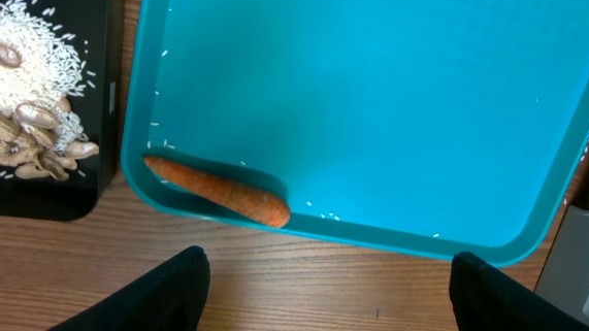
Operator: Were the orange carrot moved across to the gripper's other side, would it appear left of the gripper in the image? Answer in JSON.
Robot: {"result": "no"}
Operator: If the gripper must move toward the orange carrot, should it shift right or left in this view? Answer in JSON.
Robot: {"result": "left"}
